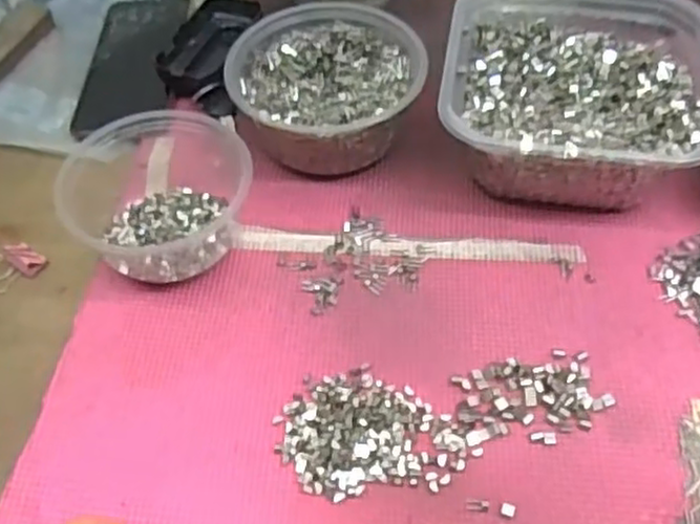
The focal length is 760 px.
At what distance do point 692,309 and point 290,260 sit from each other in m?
0.25

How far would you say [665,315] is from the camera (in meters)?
0.46

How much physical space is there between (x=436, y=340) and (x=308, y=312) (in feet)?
0.26

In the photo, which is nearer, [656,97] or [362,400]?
[362,400]

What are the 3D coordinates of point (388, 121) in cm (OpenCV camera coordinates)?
(2.6, -9.4, 50.7)

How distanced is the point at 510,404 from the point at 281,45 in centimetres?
30.6

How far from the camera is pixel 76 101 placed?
0.60m

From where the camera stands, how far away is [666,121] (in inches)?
18.88

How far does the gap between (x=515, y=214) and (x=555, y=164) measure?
0.06 m

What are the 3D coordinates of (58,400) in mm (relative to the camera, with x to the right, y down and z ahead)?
(-169, 80, 443)

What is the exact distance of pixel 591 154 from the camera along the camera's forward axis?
1.486 ft

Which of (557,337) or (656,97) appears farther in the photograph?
(656,97)

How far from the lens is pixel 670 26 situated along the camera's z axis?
0.53 metres

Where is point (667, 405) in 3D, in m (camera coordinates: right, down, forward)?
(0.179, 0.080, 0.426)

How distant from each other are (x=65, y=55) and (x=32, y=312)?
260mm

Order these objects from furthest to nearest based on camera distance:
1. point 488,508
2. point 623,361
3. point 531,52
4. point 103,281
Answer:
point 531,52 → point 103,281 → point 623,361 → point 488,508

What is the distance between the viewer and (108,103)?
704mm

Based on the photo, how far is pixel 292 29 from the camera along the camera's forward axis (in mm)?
563

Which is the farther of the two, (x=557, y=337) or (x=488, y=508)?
(x=557, y=337)

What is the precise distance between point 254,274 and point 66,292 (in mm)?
122

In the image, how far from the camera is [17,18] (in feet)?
2.15

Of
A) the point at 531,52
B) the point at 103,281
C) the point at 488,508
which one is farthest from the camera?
the point at 531,52

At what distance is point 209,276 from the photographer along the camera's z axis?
49.1 centimetres
